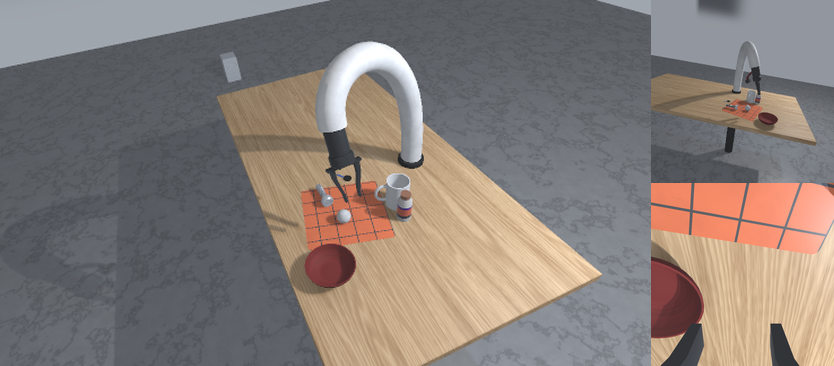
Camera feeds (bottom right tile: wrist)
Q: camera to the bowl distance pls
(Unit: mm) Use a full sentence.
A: Along the camera's viewing axis, the bowl is 289 mm out.
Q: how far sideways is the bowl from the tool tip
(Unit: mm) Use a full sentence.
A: Compared with the fingertips, the bowl sits off to the side by 127 mm left.
